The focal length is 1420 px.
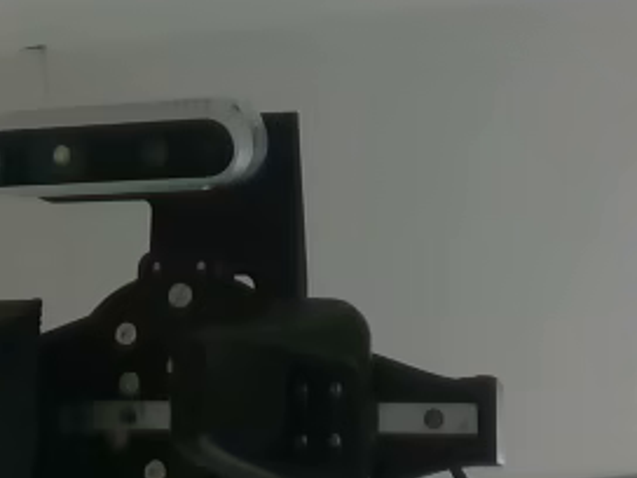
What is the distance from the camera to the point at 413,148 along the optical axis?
1.014 meters

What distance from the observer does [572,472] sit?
106.1 cm

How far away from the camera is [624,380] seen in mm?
1058

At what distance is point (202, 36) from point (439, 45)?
176 mm

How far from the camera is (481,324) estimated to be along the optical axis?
1.039m

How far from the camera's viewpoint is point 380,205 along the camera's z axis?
1.016m

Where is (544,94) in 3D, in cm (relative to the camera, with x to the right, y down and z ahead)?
(15.8, -10.2, 102.4)

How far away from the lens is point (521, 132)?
1.025 meters

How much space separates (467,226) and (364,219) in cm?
7.4

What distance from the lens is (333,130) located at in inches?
39.44

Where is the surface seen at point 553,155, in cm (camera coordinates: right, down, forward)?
(16.5, -5.9, 103.0)

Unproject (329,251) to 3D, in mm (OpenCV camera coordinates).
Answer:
(7, 9, 1014)

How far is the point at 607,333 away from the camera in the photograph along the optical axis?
41.41 inches

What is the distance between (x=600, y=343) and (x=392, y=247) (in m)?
0.166

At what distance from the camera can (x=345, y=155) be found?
1006 mm
